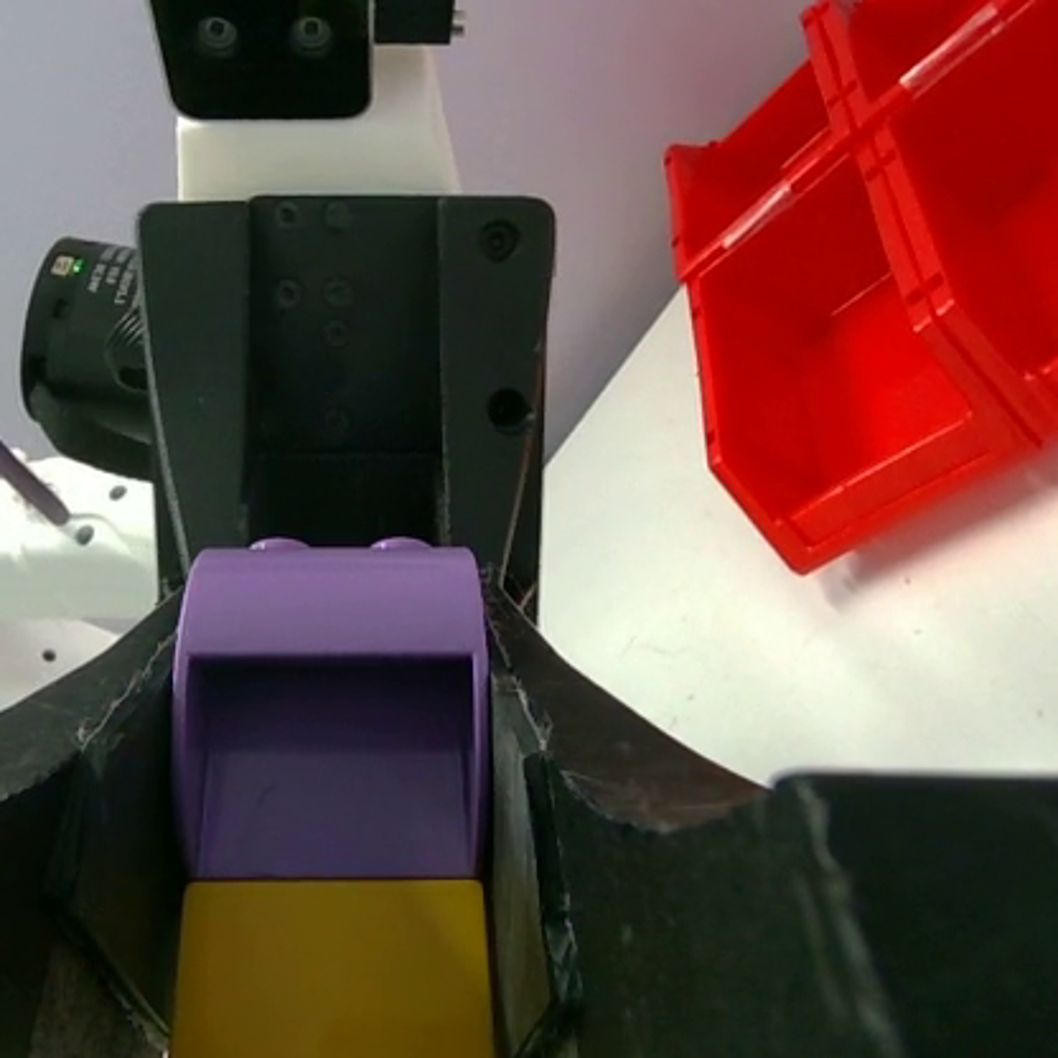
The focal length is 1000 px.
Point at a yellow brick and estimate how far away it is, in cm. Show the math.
Location: (314, 980)
Edges: (179, 981), (489, 981)
Span in pixels = 489 - 179 = 310 px
Physical span ~ 3.0 cm
Depth = focal length * physical span / span in pixels = 1000 * 3.0 / 310 = 9.7 cm
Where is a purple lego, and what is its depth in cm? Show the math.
Location: (329, 665)
Edges: (330, 550), (330, 876)
Span in pixels = 876 - 550 = 326 px
Physical span ~ 3.5 cm
Depth = focal length * physical span / span in pixels = 1000 * 3.5 / 326 = 10.7 cm
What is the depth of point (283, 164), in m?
0.202
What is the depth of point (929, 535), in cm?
44.8
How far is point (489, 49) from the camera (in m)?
0.663
